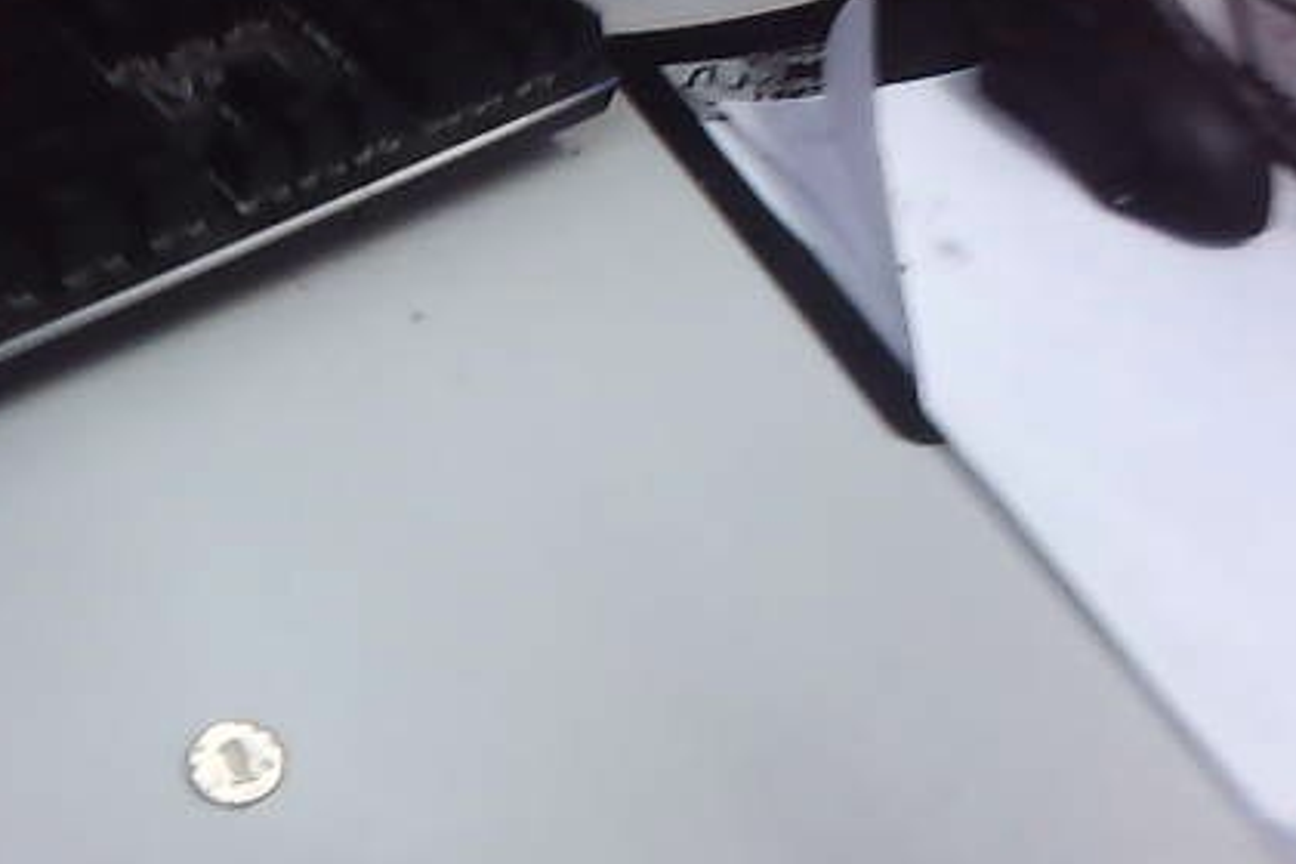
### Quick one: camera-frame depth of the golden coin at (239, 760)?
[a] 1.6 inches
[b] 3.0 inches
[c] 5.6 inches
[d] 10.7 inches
d

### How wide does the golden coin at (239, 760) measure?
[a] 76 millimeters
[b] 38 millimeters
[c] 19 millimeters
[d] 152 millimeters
c

